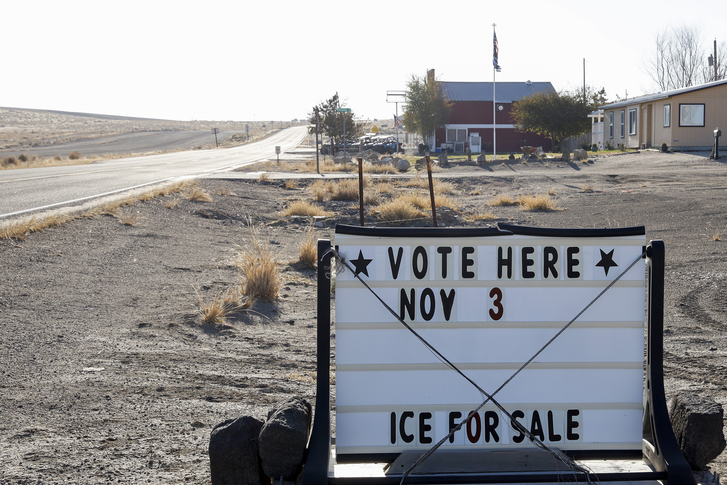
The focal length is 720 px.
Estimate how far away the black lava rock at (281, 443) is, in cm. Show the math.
Edges: (294, 395), (275, 479)
Real size: about 40.3 cm
Size in the image = sqrt((294 - 275)^2 + (479 - 395)^2) = 86 px
Depth = focal length * real size / size in the image = 720 * 40.3 / 86 = 337.4 cm
